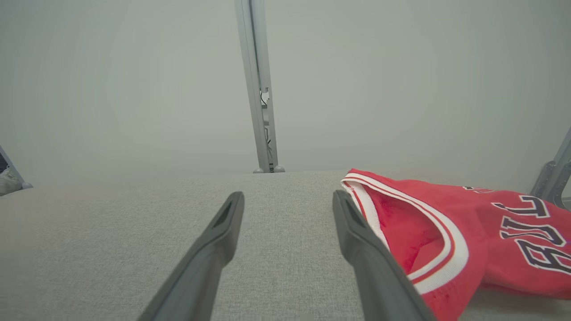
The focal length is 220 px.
Is pixel x=228, y=244 out past 50 millimeters from the camera? (Y/N)
Y
closest to cam between pixel x=275, y=70 and the garment @ x=451, y=232?
the garment @ x=451, y=232
Depth-wise, pixel x=56, y=256 or pixel x=68, y=22: which comes first?
pixel x=56, y=256
Estimate depth: pixel x=96, y=109.
about 719 millimeters
Checking: how far is pixel x=167, y=80 from my camera right now?
about 672 millimeters
